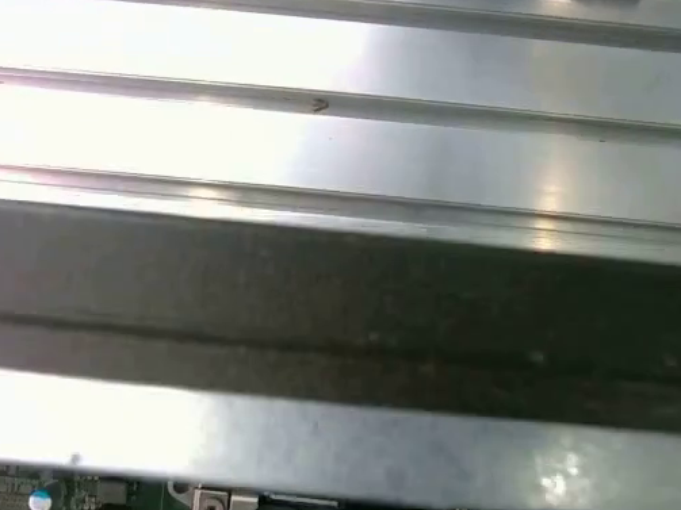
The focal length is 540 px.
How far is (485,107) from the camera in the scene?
8.63 inches

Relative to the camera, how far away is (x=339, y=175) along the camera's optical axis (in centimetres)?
21.8

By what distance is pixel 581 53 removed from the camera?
22.0 centimetres

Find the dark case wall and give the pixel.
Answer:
[340, 313]

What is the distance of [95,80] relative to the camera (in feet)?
0.721

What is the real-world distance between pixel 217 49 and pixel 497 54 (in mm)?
113

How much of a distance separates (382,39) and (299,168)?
0.203 feet

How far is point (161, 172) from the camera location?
217mm

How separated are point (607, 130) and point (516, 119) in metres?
0.037

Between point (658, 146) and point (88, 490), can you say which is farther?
point (658, 146)

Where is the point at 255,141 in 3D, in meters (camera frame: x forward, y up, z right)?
(0.219, 0.046, -0.034)

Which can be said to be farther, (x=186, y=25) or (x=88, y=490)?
(x=186, y=25)

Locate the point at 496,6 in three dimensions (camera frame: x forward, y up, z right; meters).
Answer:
(0.221, 0.101, 0.063)

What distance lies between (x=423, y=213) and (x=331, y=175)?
40 mm

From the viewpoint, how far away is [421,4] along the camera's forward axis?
8.71 inches

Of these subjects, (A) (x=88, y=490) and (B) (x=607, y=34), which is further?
(B) (x=607, y=34)

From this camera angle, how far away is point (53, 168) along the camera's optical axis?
21.7 cm

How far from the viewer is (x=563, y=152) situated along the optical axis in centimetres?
21.9
